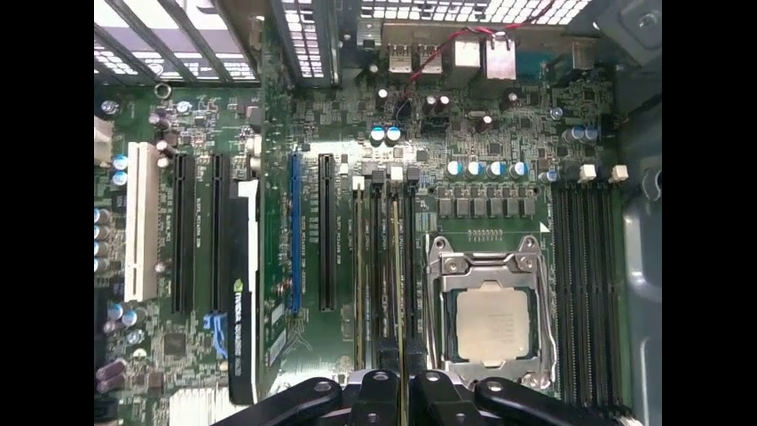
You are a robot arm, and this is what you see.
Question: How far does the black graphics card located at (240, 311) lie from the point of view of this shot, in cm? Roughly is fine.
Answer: 13 centimetres.

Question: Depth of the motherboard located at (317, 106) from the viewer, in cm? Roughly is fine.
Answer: 21 centimetres.

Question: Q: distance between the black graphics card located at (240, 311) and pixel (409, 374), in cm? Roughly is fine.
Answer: 7 centimetres.

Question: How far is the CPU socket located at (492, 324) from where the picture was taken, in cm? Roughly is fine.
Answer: 20 centimetres.

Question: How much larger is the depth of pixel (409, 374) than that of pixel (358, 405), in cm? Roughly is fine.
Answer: 3 centimetres.

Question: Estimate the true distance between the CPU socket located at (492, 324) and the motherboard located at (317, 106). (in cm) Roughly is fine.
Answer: 17 centimetres.

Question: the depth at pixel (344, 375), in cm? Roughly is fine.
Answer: 20 centimetres.

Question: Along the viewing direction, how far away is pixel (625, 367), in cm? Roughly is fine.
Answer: 21 centimetres.

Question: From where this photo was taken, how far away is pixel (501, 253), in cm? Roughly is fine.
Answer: 21 centimetres.

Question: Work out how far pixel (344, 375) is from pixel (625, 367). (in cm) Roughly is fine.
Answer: 17 centimetres.

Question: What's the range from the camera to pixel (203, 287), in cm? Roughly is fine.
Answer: 20 centimetres.

